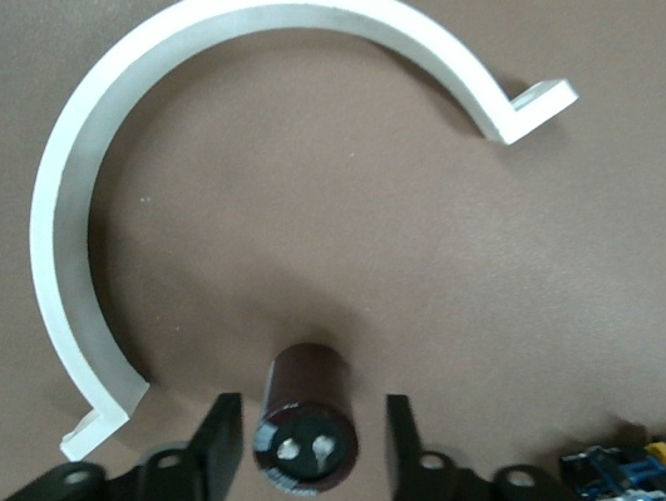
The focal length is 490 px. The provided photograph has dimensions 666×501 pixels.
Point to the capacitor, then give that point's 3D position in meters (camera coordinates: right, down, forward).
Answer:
(306,435), at (-0.007, 0.050, 0.132)

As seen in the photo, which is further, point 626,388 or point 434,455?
point 626,388

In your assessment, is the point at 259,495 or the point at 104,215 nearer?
the point at 104,215

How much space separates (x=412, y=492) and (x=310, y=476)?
0.134 feet

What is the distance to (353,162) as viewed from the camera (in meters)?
0.169

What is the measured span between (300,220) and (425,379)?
3.02 inches

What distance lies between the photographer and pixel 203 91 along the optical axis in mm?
162

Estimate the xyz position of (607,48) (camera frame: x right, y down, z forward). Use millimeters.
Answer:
(96, -71, 167)

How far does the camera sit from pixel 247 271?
173mm

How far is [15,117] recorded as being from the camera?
160 millimetres

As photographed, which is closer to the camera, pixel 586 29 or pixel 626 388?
pixel 586 29

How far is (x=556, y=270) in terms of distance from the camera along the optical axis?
0.180m

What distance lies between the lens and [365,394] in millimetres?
183

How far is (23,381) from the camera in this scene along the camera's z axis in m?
0.174

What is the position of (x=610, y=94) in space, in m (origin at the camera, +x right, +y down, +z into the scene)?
(0.098, -0.055, 0.170)

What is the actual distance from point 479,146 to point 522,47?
0.119ft

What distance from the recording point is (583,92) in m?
0.169
